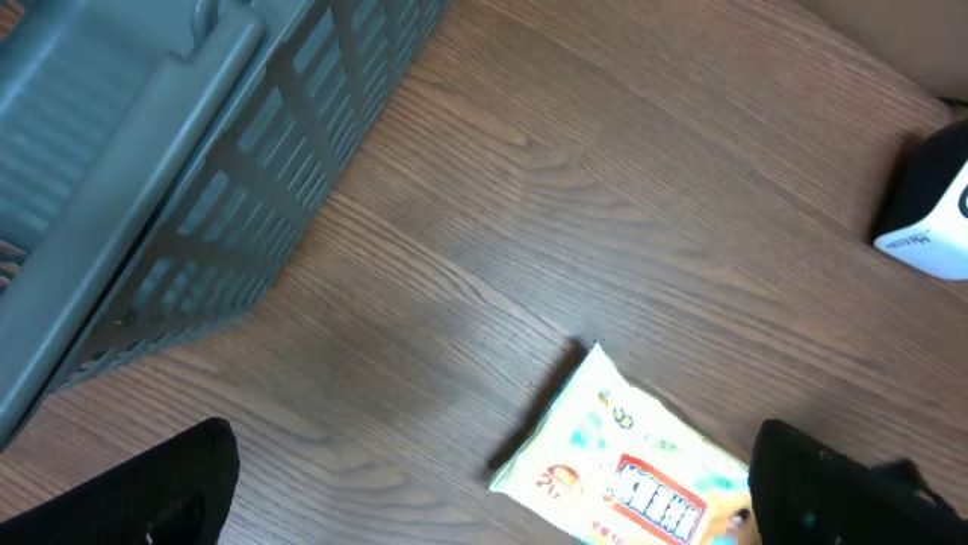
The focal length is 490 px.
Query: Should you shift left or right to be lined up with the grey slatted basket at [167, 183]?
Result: left
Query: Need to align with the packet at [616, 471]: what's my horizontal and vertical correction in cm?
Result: right: 10.4 centimetres, then down: 23.8 centimetres
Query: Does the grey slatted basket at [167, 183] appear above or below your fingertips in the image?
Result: above
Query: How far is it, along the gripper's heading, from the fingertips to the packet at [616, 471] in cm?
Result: about 20.8 centimetres
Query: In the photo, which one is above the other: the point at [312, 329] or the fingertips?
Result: the point at [312, 329]
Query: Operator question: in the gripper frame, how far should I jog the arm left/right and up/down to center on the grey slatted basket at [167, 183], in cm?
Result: left: 8.7 centimetres, then up: 3.5 centimetres
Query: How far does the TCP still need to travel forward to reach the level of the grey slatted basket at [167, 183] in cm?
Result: about 6.1 centimetres
